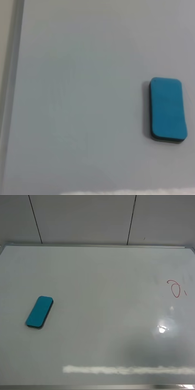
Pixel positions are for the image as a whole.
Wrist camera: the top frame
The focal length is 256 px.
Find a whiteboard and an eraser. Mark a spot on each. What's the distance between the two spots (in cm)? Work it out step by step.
Whiteboard: pixel (80, 82), depth ≈ 46.0 cm
Eraser: pixel (167, 109), depth ≈ 41.1 cm
Difference in the image plane ≈ 14.5 cm
Depth difference = 46.0 - 41.1 = 4.9 cm
Distance = sqrt(difference in the image plane^2 + depth difference^2) = sqrt(14.5^2 + 4.9^2) = 15.3 cm
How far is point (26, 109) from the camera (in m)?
0.44
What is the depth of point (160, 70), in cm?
46.5
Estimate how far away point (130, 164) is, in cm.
39.3
